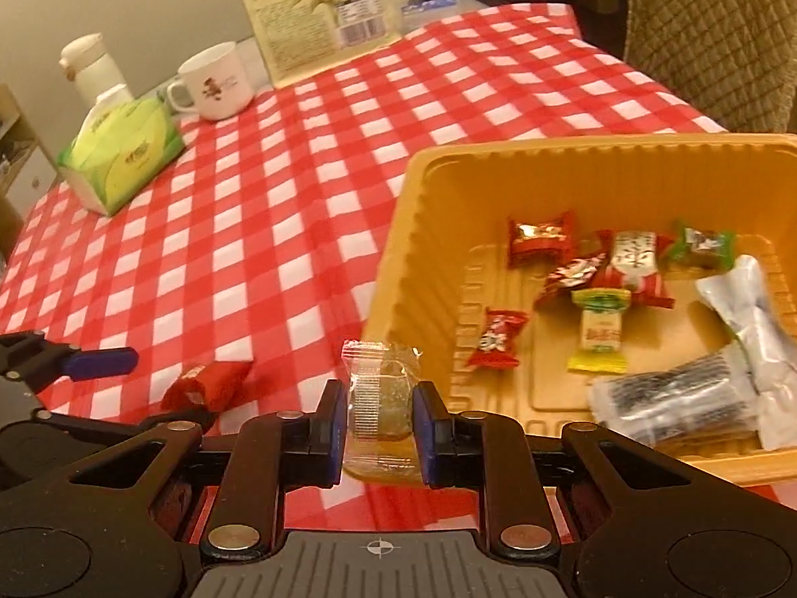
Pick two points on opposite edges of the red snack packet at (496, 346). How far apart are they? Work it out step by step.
True span ≈ 3.2 cm
Endpoints: (492, 367), (504, 310)
Span in pixels = sqrt((504 - 492)^2 + (367 - 310)^2) = 58 px
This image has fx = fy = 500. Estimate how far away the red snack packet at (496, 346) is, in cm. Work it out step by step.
Distance = focal length * true span / span in pixels = 500 * 3.2 / 58 = 27.6 cm
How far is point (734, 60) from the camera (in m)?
0.637
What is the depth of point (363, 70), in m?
0.597
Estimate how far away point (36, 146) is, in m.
1.189
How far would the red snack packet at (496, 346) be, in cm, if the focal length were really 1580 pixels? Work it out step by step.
Distance = focal length * true span / span in pixels = 1580 * 3.2 / 58 = 87.2 cm
